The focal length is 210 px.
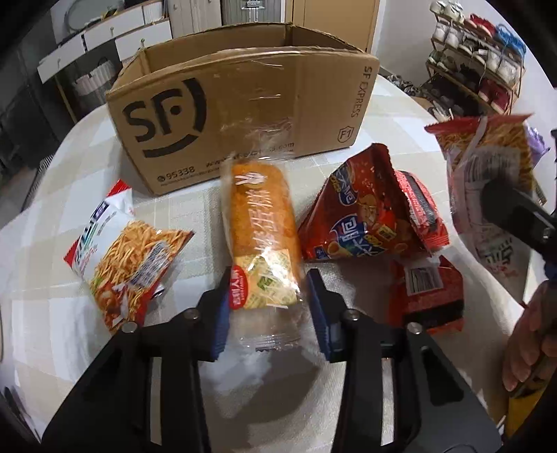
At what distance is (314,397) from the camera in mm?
128

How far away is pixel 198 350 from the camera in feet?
0.224

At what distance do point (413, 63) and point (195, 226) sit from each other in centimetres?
267.3

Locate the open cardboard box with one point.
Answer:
(244, 115)

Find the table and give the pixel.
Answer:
(63, 335)

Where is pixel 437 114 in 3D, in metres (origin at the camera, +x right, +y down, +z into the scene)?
(0.991, -0.638, 0.875)

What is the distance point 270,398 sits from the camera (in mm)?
128

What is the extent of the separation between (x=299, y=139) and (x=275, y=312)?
18.2cm

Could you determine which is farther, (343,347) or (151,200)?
(151,200)

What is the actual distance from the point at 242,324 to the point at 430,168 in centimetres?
35.1

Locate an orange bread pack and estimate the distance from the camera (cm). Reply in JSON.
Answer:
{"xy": [263, 240], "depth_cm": 13.4}

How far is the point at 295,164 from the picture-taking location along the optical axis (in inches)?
9.80

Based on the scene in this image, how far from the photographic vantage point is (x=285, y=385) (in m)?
0.134

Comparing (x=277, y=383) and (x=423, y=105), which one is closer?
(x=277, y=383)

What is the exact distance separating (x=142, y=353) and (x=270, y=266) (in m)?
0.086

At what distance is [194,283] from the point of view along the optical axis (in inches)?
6.92

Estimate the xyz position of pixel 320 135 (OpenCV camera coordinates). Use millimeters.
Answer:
(57, -99, 232)

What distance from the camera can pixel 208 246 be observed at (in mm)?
194

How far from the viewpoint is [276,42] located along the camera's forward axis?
0.828 ft

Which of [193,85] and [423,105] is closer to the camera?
[193,85]
